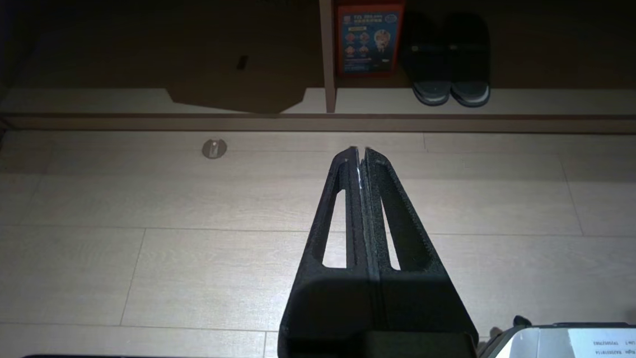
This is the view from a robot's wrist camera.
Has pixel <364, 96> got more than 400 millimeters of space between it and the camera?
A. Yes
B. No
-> A
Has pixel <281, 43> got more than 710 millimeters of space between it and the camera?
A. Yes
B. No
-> A
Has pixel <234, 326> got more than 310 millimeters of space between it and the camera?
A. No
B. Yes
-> B
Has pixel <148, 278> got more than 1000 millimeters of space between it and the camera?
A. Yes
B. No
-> B
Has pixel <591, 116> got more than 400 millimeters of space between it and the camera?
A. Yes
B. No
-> A
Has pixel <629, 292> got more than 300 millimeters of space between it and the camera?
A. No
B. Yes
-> B
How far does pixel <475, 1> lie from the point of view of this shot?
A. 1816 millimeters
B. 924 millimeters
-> B
